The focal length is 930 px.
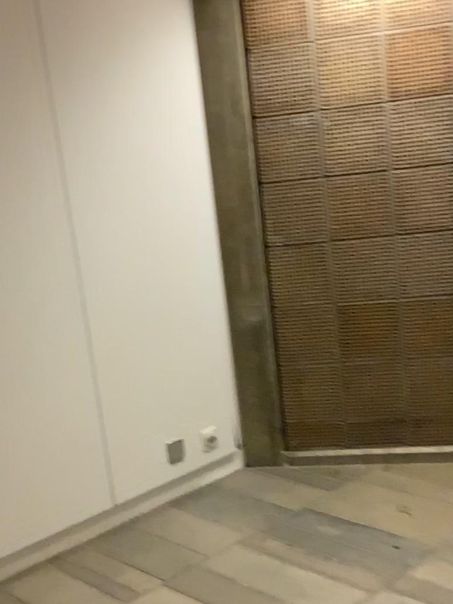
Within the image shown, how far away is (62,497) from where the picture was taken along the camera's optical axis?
3.32m

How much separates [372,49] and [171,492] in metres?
1.87

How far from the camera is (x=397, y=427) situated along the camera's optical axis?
3.81 m

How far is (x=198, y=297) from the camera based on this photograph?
3.69 meters

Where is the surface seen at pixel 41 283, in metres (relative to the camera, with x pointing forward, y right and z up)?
(3.20, -0.64, 0.06)

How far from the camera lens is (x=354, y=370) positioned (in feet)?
12.4

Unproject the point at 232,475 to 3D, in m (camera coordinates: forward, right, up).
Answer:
(3.86, 0.03, -0.73)

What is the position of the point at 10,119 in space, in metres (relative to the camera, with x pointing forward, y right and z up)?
(3.08, -0.71, 0.60)

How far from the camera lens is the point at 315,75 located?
141 inches

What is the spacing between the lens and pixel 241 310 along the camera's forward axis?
3.80 metres

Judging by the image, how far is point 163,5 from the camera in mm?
3515

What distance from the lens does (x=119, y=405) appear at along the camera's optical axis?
347 centimetres

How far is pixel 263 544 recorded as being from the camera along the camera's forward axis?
3241 mm

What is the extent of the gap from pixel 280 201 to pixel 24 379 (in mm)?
1248
